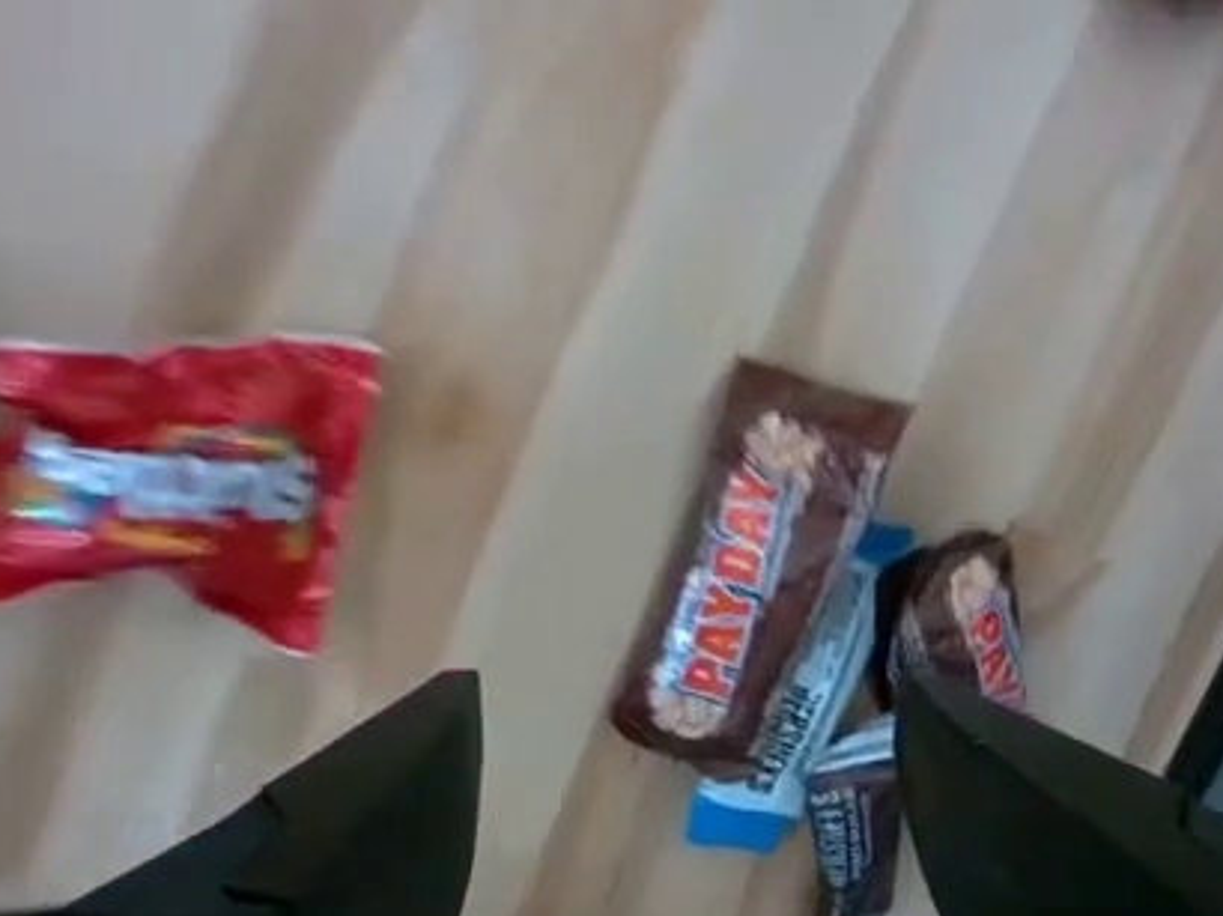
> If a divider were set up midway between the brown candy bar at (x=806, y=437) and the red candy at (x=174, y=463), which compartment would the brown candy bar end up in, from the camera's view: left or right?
Right.
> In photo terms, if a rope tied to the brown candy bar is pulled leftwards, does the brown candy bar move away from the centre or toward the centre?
Toward the centre.
